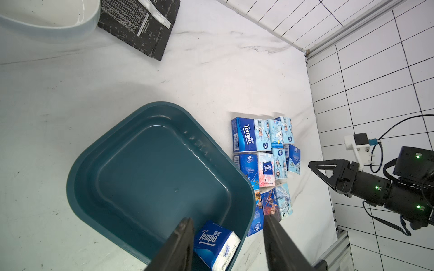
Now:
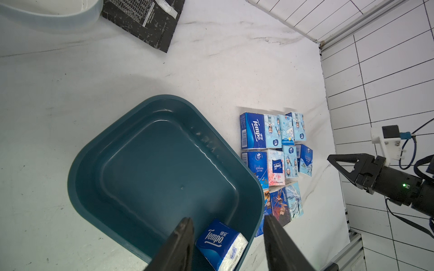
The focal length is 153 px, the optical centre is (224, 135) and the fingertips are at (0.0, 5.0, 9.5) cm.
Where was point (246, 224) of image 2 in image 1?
[239, 223]
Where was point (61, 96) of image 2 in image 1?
[56, 103]
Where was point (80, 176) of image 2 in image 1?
[78, 181]
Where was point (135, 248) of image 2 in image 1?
[133, 249]
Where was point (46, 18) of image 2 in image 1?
[45, 30]
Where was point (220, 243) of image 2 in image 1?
[214, 242]
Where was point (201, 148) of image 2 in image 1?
[194, 151]
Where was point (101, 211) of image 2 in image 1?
[99, 215]
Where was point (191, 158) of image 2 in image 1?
[185, 162]
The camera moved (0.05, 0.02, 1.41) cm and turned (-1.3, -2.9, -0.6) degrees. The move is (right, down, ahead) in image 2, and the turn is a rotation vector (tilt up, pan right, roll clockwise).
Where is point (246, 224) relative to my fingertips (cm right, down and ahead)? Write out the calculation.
In image 1: (239, 223)
Lens distortion: small
With the camera's turn undone = (239, 223) rotated by (1.3, 2.9, 0.6) degrees = (246, 219)
Disparity in y = 219 − 224 = -5 px, too small to triangulate
Estimated depth ≈ 25.4 cm
Right of the camera ≈ 3.7 cm
Down from the camera ≈ 13.8 cm
Offset = (right, down, depth) − fingertips = (3.7, 13.8, 25.4) − (0.0, 5.0, 9.5) = (3.7, 8.8, 15.9) cm
Is that point where the fingertips would close? no
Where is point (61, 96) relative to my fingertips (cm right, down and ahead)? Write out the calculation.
In image 1: (56, 103)
Lens distortion: small
With the camera's turn undone = (56, 103) rotated by (1.3, 2.9, 0.6) degrees = (72, 99)
Disparity in x = 72 − 61 = 11 px
Pixels from centre = 72 − 224 = -152 px
Depth = (focal length × move right − pixels from centre × move ahead) / disparity = (153 × 0.05 − (-152) × 1.41) / 11 = (7.65 − (-214.32)) / 11 = 221.97 / 11 = 20.2 cm
Right of the camera ≈ -21.7 cm
Down from the camera ≈ -4.9 cm
Offset = (right, down, depth) − fingertips = (-21.7, -4.9, 20.2) − (0.0, 5.0, 9.5) = (-21.7, -9.9, 10.7) cm
Is that point where the fingertips would close? no
